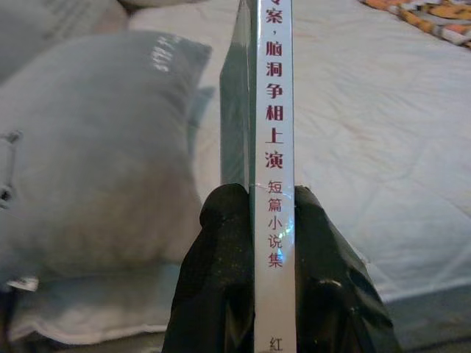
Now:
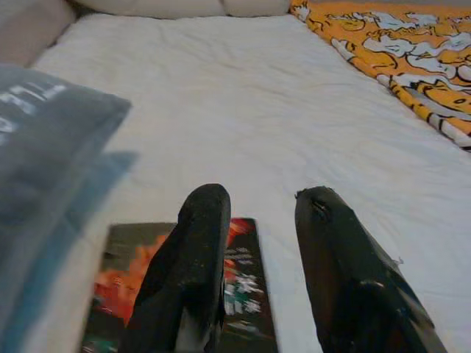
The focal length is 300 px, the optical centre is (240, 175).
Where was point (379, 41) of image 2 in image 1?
out of view
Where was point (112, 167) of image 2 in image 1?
[202, 96]
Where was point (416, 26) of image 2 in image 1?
out of view
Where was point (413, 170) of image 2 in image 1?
[416, 65]
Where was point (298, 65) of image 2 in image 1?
[318, 13]
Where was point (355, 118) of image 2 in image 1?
[369, 41]
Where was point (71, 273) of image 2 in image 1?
[202, 142]
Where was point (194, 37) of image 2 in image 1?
[228, 9]
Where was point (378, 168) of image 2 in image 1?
[389, 68]
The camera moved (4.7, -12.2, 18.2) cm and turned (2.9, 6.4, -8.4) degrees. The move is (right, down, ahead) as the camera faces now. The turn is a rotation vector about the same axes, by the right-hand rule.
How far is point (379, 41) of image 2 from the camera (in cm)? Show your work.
In image 1: out of view, so can't triangulate
Estimated depth ≈ 82.1 cm
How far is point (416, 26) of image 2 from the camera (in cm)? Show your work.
In image 1: out of view, so can't triangulate
Estimated depth ≈ 98.2 cm
